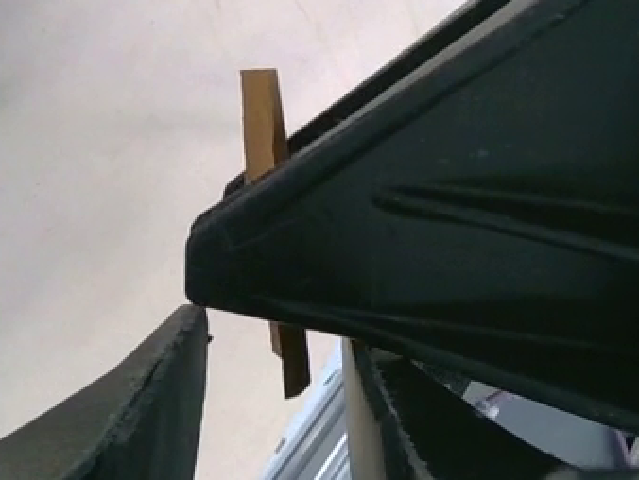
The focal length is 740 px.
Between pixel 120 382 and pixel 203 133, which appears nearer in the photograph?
pixel 120 382

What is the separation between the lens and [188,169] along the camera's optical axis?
11.41 inches

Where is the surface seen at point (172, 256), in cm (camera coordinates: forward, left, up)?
(29.2, 5.8, -0.6)

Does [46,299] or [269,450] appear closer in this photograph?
[46,299]

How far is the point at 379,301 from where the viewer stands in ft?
0.374

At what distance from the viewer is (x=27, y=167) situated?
23.4cm

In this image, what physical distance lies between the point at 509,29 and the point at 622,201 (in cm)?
2.8

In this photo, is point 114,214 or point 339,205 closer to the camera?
point 339,205

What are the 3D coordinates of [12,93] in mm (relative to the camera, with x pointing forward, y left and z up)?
(225, 95, 46)

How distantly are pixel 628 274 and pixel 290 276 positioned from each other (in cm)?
4.9

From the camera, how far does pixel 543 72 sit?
9.4cm

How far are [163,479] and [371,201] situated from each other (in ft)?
0.153

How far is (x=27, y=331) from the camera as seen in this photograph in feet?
0.810

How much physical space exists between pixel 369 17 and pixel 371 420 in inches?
12.10

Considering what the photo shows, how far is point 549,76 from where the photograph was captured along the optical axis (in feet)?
0.309

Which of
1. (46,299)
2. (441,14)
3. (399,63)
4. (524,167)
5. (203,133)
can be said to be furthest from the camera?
(441,14)

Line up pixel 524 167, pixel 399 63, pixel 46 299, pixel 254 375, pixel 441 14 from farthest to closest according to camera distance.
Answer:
pixel 441 14 > pixel 254 375 > pixel 46 299 > pixel 399 63 > pixel 524 167

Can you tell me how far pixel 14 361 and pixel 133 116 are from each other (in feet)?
0.306

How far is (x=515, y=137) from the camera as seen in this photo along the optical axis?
99mm

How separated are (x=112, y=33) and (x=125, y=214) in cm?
6.5

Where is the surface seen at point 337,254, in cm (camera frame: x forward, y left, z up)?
(11.2, -0.3, -0.2)

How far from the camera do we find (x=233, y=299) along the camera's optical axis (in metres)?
0.118

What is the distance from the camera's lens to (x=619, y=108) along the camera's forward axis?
9.4 cm
